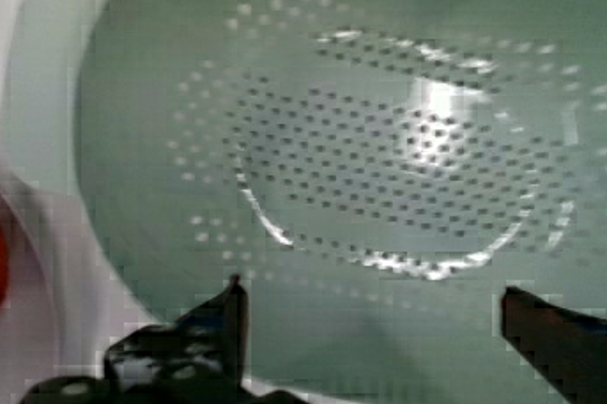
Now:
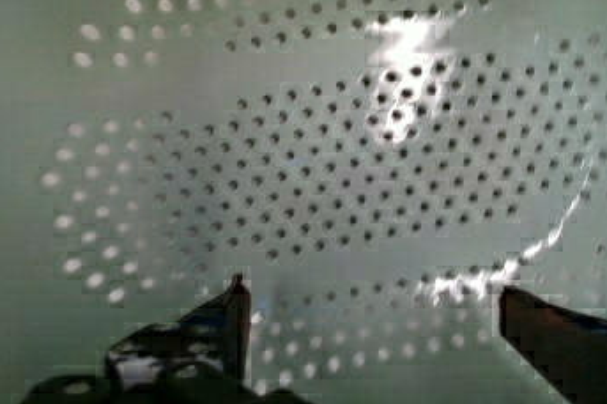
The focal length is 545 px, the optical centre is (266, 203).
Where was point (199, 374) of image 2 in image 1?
on the gripper
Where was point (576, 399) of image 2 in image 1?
on the gripper
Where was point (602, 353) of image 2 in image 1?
on the gripper
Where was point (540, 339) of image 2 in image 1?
on the gripper
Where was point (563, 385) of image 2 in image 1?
on the gripper
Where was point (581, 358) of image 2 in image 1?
on the gripper
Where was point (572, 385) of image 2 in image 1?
on the gripper
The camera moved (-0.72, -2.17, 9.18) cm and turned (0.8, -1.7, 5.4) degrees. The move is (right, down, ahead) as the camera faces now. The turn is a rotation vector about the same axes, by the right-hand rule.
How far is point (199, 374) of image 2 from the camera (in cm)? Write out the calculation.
Match in image 1: it moves with the camera, so can't triangulate
Depth by eye ~ 10.2 cm
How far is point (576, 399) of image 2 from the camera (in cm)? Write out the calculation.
Match in image 1: it moves with the camera, so can't triangulate
Depth by eye ~ 13.2 cm
